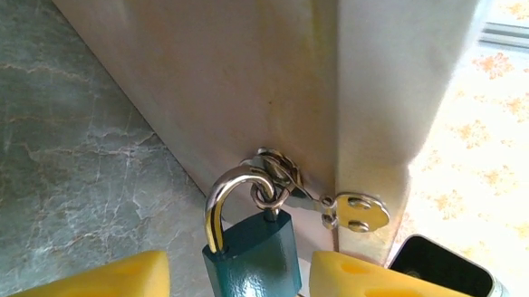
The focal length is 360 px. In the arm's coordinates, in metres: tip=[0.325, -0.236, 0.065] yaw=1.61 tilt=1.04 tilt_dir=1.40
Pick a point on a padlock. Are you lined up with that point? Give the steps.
Padlock: pixel (250, 257)
Spot straight below the gripper: (239, 267)
Gap right in the image ≈ 0.002 m
Gap up in the image ≈ 0.002 m
Image right, in the arm's axes = (cos(yaw), sin(yaw)) = (cos(1.61), sin(1.61)) = (-0.039, 0.999)
Image up, in the arm's axes = (-sin(yaw), cos(yaw)) = (-0.999, -0.039)
Move = gap right · image right + gap up · image up = 0.002 · (-0.039, 0.999) + 0.002 · (-0.999, -0.039) = (-0.002, 0.002) m
New position = tip + move = (0.325, -0.236) + (-0.002, 0.002) = (0.323, -0.234) m
Length of the move = √((-0.002)² + 0.002²) = 0.003 m
Lined up (within 0.02 m)? 0.003 < 0.02, so yes
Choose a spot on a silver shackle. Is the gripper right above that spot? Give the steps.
Silver shackle: pixel (244, 173)
Spot straight below the gripper: (239, 267)
Gap right in the image ≈ 0.014 m
Gap up in the image ≈ 0.018 m
Image right, in the arm's axes = (cos(yaw), sin(yaw)) = (cos(1.61), sin(1.61)) = (-0.039, 0.999)
Image up, in the arm's axes = (-sin(yaw), cos(yaw)) = (-0.999, -0.039)
Move = gap right · image right + gap up · image up = 0.014 · (-0.039, 0.999) + 0.018 · (-0.999, -0.039) = (-0.019, 0.013) m
New position = tip + move = (0.325, -0.236) + (-0.019, 0.013) = (0.306, -0.223) m
Length of the move = √((-0.019)² + 0.013²) = 0.023 m
Lined up (within 0.02 m)? 0.023 ≥ 0.02, so no
